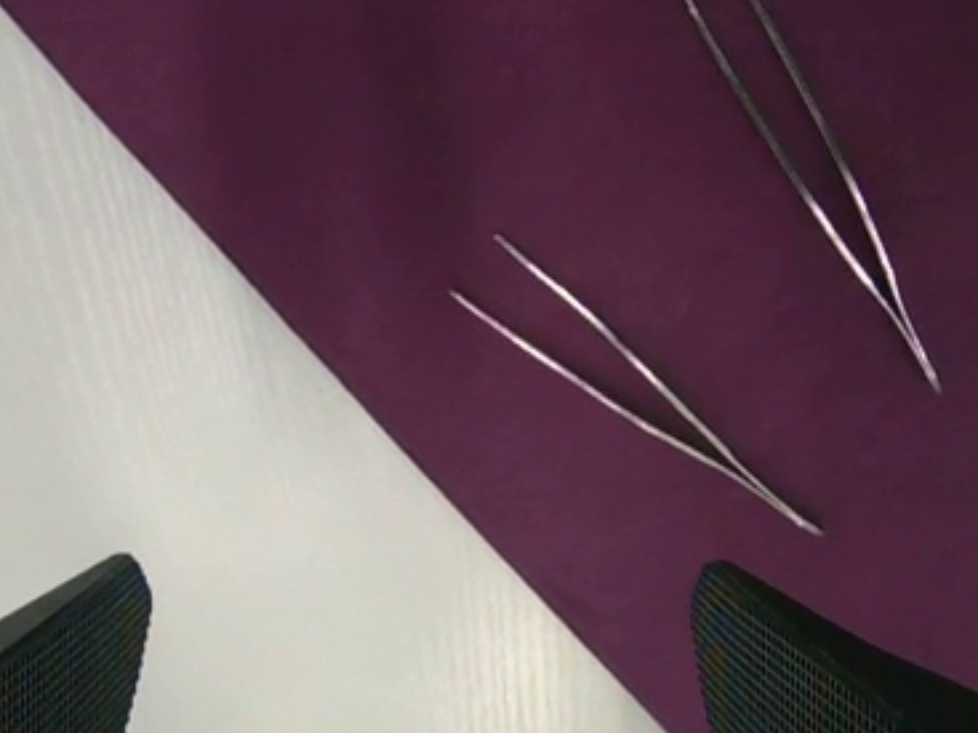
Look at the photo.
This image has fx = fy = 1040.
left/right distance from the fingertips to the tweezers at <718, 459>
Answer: right 6.6 cm
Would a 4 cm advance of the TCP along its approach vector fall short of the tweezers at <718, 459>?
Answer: yes
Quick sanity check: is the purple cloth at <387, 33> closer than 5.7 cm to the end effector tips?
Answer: no
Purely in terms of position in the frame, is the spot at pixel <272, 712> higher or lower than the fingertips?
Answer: lower
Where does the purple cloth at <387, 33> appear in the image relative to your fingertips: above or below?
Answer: above
